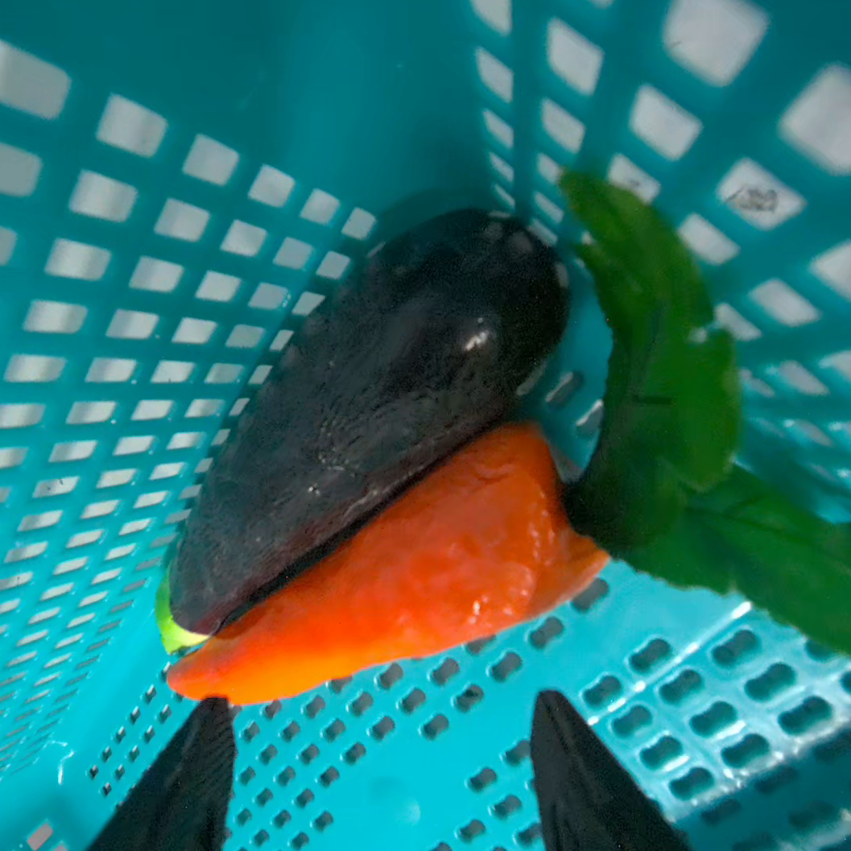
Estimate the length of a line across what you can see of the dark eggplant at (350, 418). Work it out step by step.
Physical size ≈ 3.9 cm
Edge pixels: (290, 339), (405, 490)
Apparent size = √((405 − 290)² + (490 − 339)²) = 190 px
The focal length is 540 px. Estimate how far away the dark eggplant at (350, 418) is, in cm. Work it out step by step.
Depth = focal length × physical size ÷ apparent size = 540 × 3.9 ÷ 190 = 11.1 cm
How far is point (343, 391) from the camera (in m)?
0.108
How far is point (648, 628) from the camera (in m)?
0.130
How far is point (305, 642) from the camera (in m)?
0.127
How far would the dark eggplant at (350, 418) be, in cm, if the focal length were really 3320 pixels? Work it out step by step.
Depth = focal length × physical size ÷ apparent size = 3320 × 3.9 ÷ 190 = 68.1 cm
